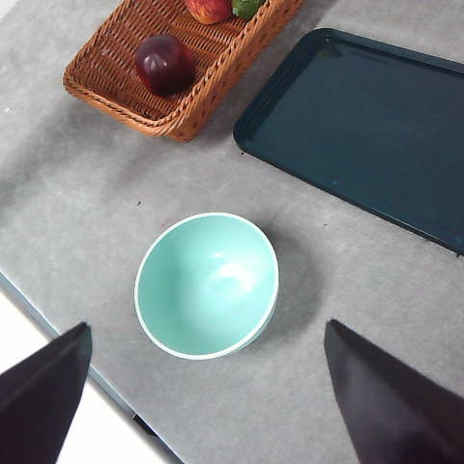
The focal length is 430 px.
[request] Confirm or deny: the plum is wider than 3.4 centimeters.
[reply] Yes.
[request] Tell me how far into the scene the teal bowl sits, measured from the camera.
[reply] 39.0 centimeters.
